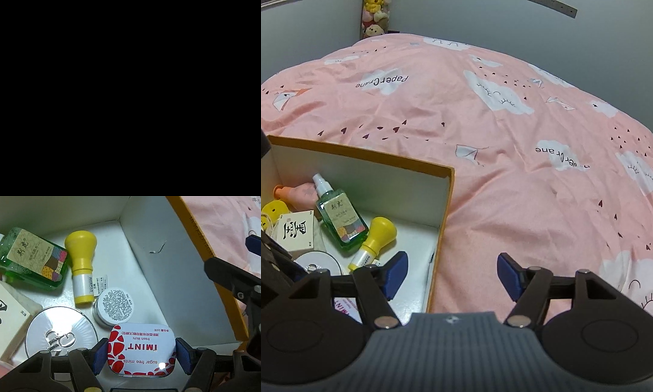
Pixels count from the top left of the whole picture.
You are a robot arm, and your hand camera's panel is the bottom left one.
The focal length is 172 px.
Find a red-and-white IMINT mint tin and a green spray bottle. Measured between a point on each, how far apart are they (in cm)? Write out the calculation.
Red-and-white IMINT mint tin: at (141, 350), depth ≈ 13.2 cm
Green spray bottle: at (28, 257), depth ≈ 13.5 cm
Offset across the image ≈ 13.7 cm
Depth offset = 13.5 − 13.2 = 0.3 cm
Distance = √(offset across the image² + depth offset²) = √(13.7² + 0.3²) = 13.7 cm
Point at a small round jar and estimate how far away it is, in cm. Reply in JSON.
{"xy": [114, 307], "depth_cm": 17.4}
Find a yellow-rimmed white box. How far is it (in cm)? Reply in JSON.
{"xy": [188, 214], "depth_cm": 14.1}
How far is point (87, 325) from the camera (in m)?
0.162
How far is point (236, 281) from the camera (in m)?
0.097
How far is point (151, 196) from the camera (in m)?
0.166
